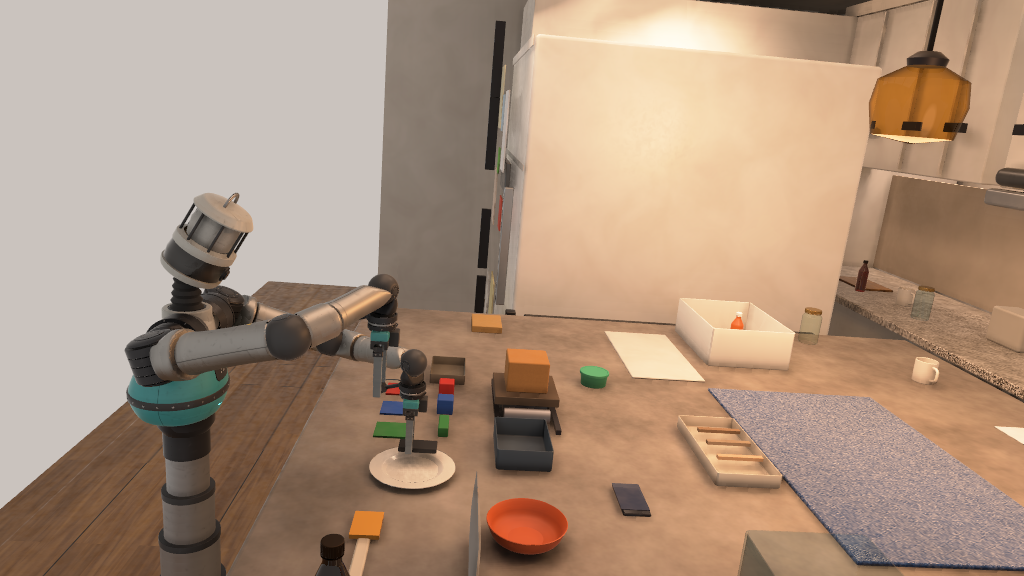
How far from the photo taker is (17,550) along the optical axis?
2747 millimetres

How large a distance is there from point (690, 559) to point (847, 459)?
793 millimetres

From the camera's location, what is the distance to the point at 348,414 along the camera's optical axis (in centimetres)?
206.4

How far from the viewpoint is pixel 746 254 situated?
3.532 meters

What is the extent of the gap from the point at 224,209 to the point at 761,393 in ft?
6.252

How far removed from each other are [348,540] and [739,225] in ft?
8.721

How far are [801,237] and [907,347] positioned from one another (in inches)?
28.24

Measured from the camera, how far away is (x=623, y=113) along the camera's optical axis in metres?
3.319

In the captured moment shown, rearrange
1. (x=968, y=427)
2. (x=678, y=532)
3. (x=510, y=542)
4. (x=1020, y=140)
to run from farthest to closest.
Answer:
(x=1020, y=140) → (x=968, y=427) → (x=678, y=532) → (x=510, y=542)

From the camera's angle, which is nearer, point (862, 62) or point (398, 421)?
point (398, 421)

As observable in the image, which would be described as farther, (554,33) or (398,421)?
(554,33)

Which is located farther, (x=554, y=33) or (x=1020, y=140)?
(x=554, y=33)

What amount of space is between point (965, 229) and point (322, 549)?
14.993 feet

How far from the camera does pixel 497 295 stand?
3683 millimetres

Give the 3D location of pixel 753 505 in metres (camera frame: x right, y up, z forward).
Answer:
(0.614, -0.553, 1.753)

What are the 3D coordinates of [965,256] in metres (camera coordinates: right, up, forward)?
(2.818, 0.196, 4.281)

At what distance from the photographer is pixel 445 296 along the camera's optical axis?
20.427 feet

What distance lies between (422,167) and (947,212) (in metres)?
3.917

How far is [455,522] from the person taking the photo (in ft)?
5.154

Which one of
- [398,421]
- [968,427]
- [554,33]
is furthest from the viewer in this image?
[554,33]

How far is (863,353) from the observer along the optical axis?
3.111 m

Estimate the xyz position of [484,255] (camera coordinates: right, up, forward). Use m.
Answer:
(-0.202, 0.238, 5.052)

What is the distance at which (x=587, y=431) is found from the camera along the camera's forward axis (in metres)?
2.089
